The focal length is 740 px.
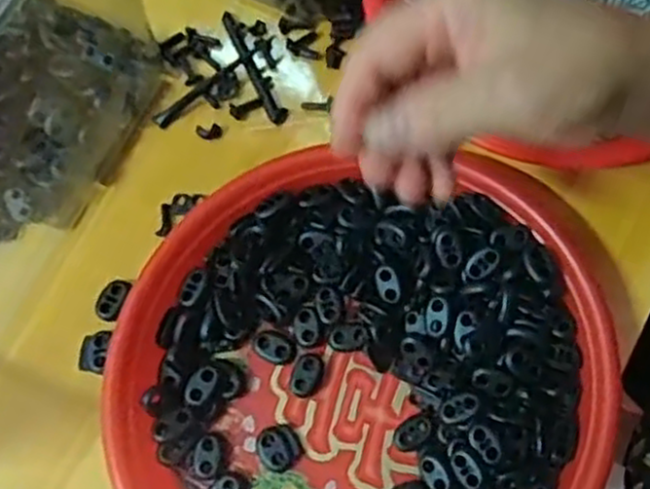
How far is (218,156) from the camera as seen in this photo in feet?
1.41

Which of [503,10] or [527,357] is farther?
[527,357]

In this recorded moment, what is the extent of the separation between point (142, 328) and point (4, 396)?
0.08 metres

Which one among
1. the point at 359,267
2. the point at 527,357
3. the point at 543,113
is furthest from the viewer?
the point at 359,267

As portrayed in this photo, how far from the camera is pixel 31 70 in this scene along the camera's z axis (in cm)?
44.2

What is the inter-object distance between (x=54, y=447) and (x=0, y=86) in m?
0.19

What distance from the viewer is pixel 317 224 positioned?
1.295ft

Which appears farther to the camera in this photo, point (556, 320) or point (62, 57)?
point (62, 57)

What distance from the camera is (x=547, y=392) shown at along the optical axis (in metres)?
0.34

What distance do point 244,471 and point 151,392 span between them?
2.32 inches

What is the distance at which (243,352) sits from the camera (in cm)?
39.2

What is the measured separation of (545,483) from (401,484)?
0.07 m

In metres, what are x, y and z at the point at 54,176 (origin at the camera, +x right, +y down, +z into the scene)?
(-0.136, -0.035, 0.418)

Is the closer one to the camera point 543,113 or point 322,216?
point 543,113

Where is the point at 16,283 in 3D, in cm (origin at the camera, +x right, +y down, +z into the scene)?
(-15.5, 2.0, 42.2)

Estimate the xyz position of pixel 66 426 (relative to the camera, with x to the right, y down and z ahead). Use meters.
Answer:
(-0.123, 0.089, 0.397)

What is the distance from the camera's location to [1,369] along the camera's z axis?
409mm

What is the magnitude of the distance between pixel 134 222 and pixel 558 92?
0.26m

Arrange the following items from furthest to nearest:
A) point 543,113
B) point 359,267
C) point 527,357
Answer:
point 359,267 → point 527,357 → point 543,113

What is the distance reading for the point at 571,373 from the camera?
0.35 m

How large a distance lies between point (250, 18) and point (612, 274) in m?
0.26

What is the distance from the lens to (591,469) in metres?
0.34

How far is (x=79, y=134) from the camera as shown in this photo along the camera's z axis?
1.397 ft
